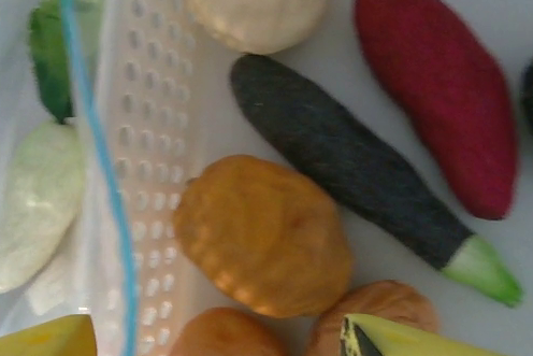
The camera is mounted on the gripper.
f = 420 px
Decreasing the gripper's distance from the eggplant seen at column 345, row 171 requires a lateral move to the right.
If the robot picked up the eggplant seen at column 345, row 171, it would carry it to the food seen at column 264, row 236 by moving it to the left in the frame.
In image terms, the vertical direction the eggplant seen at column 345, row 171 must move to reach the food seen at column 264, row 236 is down.
